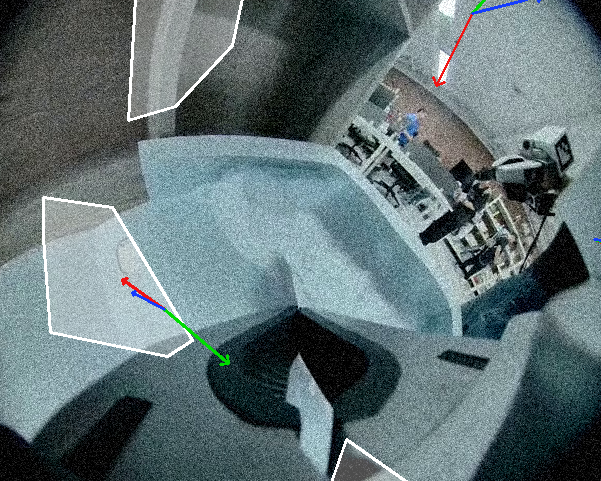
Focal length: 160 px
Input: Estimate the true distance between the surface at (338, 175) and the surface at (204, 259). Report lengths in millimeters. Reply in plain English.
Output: The 3D distance between the surface at (338, 175) and the surface at (204, 259) comes to 172mm.
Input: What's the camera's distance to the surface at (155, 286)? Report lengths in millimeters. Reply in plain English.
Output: Measured from the camera, the surface at (155, 286) is 82mm away.
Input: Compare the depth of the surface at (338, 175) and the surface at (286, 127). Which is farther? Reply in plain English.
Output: Measured from the camera, the farther of the surface at (338, 175) and the surface at (286, 127) is the surface at (286, 127).
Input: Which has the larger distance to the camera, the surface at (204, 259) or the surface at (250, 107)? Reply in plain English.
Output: Given the surface at (204, 259) and the surface at (250, 107), the farther one from the lens is the surface at (250, 107).
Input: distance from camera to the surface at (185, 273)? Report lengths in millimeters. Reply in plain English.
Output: The distance from the camera to the surface at (185, 273) is 95mm.
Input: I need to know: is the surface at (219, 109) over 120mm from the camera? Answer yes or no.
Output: Yes.
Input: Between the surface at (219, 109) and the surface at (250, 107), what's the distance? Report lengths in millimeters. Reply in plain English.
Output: The distance separating the surface at (219, 109) and the surface at (250, 107) is roughly 55mm.
